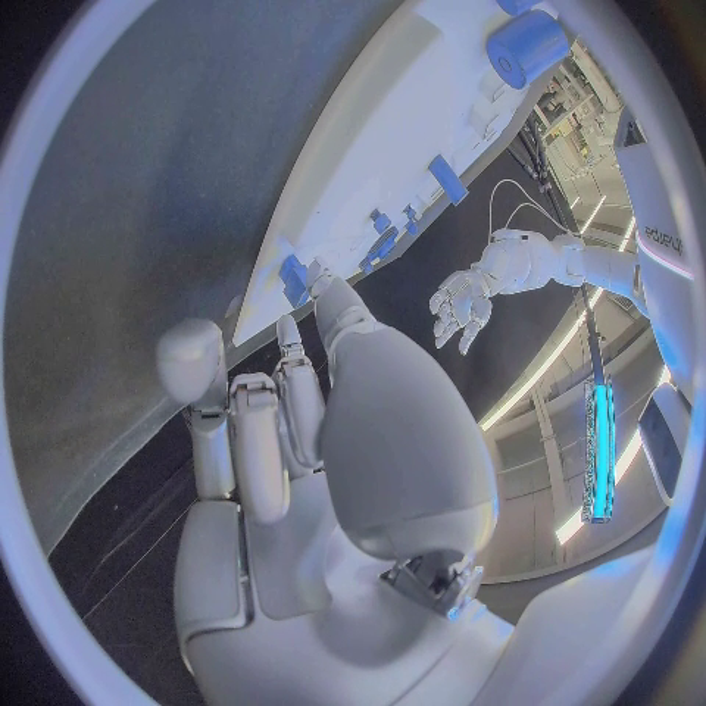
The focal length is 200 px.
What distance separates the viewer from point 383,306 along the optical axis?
37.36 inches

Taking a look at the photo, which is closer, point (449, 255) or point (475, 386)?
point (449, 255)

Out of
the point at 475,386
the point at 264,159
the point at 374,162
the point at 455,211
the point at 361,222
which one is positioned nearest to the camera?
the point at 264,159

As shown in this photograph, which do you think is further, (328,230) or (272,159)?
(328,230)

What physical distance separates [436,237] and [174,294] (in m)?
0.87

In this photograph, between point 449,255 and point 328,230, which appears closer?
point 328,230

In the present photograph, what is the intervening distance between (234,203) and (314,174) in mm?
37

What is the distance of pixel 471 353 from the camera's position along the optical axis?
3.505 feet

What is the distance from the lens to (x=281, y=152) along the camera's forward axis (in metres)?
0.06

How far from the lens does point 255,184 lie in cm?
6.9

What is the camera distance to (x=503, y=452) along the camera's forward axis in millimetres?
2258

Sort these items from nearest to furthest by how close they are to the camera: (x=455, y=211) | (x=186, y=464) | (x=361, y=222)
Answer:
(x=361, y=222) → (x=186, y=464) → (x=455, y=211)

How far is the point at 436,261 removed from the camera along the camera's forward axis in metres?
0.77

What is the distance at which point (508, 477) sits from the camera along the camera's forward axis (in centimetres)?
198.5

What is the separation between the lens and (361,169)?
8.4 centimetres

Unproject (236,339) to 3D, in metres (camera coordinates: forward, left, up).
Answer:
(0.163, 0.100, 0.009)

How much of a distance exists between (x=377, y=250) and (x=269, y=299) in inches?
7.53

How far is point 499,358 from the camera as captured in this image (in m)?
1.05

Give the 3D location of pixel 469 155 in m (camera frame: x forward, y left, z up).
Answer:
(0.210, -0.187, 0.240)

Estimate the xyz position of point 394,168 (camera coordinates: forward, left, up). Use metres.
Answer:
(0.103, -0.030, 0.093)

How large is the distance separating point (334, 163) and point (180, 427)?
70.0 cm

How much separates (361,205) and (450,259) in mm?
794

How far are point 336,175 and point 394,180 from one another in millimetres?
66
